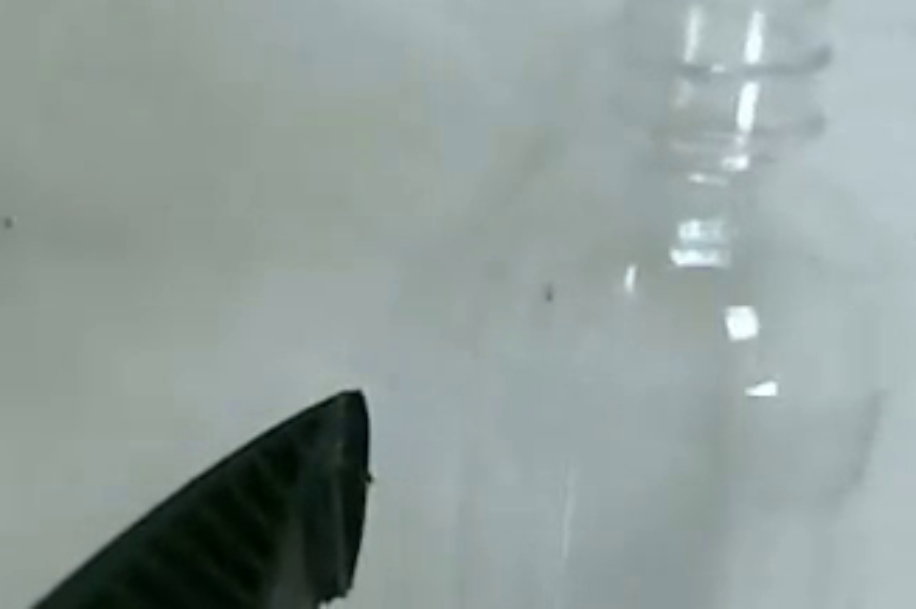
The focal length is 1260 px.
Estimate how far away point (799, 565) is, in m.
0.162
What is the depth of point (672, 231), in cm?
14.8
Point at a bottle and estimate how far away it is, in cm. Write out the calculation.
Location: (678, 349)
Edges: (464, 470), (855, 482)
Span in the image = sqrt((855 - 464)^2 + (482 - 470)^2) = 391 px
True span ≈ 4.9 cm
Depth = focal length * true span / span in the image = 1260 * 4.9 / 391 = 15.8 cm
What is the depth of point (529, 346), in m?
0.153
